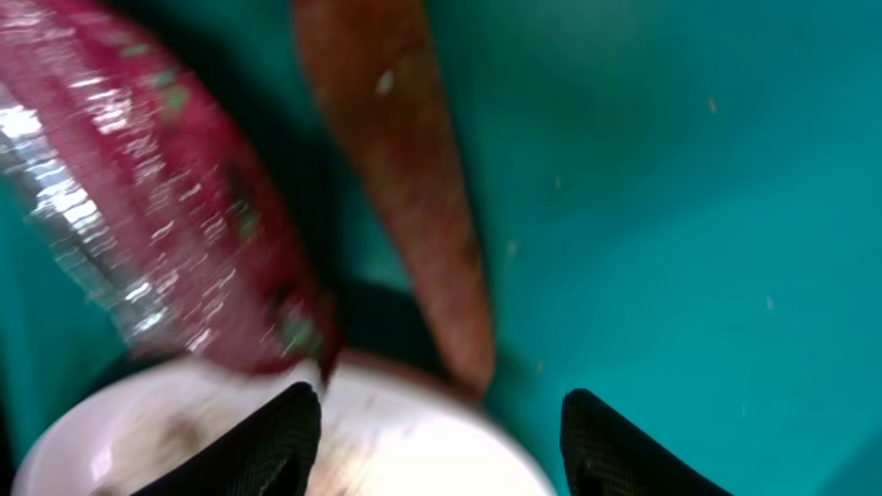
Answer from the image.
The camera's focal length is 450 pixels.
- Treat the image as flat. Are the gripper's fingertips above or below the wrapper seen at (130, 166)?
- below
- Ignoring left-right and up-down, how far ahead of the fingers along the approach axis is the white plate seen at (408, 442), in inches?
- 1.4 in
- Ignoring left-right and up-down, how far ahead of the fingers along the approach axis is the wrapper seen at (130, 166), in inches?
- 0.6 in
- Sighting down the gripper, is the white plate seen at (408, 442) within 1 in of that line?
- no
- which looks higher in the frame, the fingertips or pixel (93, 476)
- the fingertips
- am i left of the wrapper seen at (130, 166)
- no
